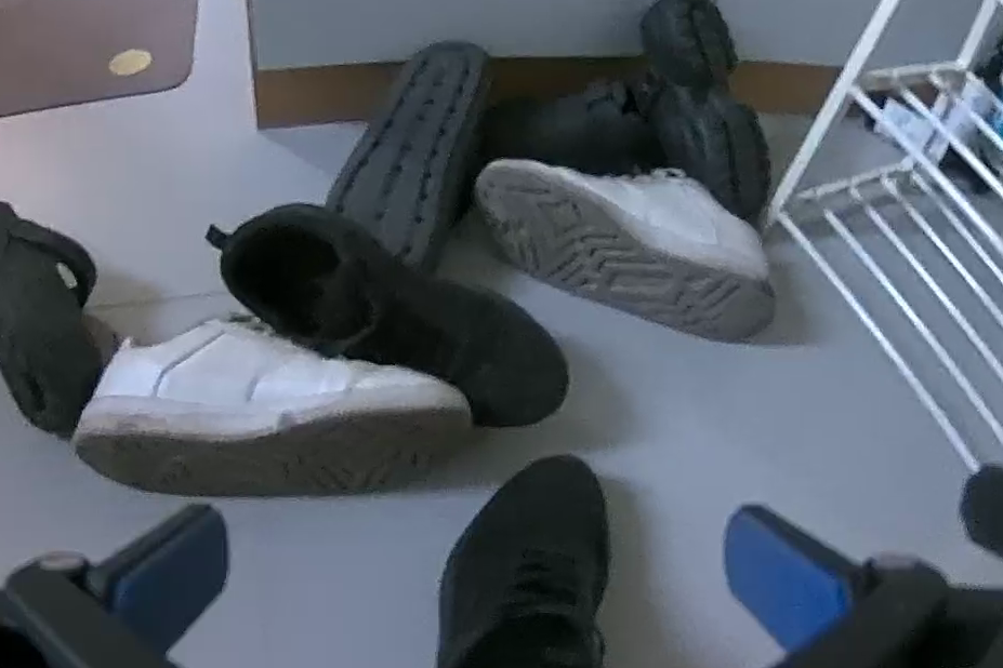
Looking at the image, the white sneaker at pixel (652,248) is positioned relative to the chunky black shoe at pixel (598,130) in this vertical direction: down.
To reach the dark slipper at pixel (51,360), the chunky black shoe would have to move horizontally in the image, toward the left.
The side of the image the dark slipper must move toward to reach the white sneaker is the right.
